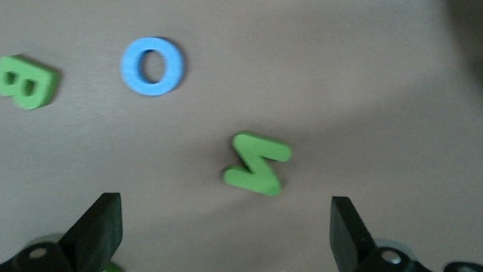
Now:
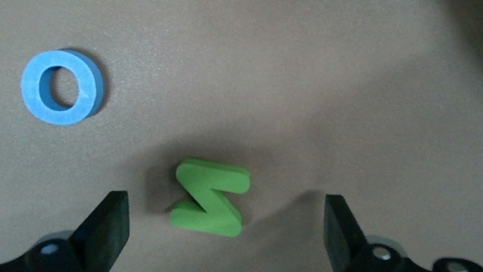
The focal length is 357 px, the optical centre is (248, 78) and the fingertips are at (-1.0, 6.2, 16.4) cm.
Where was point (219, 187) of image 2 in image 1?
[266, 155]
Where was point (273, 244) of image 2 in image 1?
[303, 206]
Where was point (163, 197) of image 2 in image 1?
[222, 158]
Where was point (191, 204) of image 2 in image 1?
[242, 167]
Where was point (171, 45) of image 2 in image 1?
[239, 44]
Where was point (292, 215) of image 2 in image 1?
[321, 185]
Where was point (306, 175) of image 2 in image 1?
[335, 155]
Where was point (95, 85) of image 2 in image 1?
[179, 68]
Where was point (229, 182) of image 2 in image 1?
[274, 152]
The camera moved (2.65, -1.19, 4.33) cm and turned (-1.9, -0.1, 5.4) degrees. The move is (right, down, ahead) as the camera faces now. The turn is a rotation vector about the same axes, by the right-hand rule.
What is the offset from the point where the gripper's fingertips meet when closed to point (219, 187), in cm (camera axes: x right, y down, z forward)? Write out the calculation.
In image 1: (266, 155)
Lens distortion: small
With the camera's turn undone = (266, 155) rotated by (1.9, 0.1, -5.4) degrees = (273, 141)
Parallax in x = 273 − 219 = 54 px
Pixels from centre = 273 − 248 = 25 px
Depth = (focal length × move right − pixels from centre × move ahead) ÷ parallax = (357 × 2.65 − 25 × 4.33) ÷ 54 = (946.05 − 108.25) ÷ 54 = 837.8 ÷ 54 = 15.5 cm
Right of the camera = (x − centre x) × depth ÷ focal length = (219 − 248) × 15.5 ÷ 357 = -1.3 cm
Down from the camera = (y − centre y) × depth ÷ focal length = (187 − 78) × 15.5 ÷ 357 = 4.7 cm
From the fingertips = (right, down, depth) − fingertips = (-1.3, 4.7, 15.5) − (-1.0, 6.2, 16.4) = (-0.3, -1.5, -0.9) cm
Would the fingertips close on that exact spot? maybe
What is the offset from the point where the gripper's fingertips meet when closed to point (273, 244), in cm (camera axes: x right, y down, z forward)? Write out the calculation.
In image 1: (303, 206)
Lens distortion: small
With the camera's turn undone = (303, 206) rotated by (1.9, 0.1, -5.4) degrees = (314, 187)
Parallax in y = 187 − 244 = -57 px
Pixels from centre = 187 − 78 = 109 px
Depth = (focal length × move down − pixels from centre × move ahead) ÷ parallax = (357 × (-1.19) − 109 × 4.33) ÷ (-57) = (-424.83 − 471.97) ÷ (-57) = -896.8 ÷ (-57) = 15.7 cm
Right of the camera = (x − centre x) × depth ÷ focal length = (273 − 248) × 15.7 ÷ 357 = 1.1 cm
Down from the camera = (y − centre y) × depth ÷ focal length = (244 − 78) × 15.7 ÷ 357 = 7.3 cm
From the fingertips = (right, down, depth) − fingertips = (1.1, 7.3, 15.7) − (-1.0, 6.2, 16.4) = (2.1, 1.1, -0.7) cm
Would the fingertips close on that exact spot? maybe
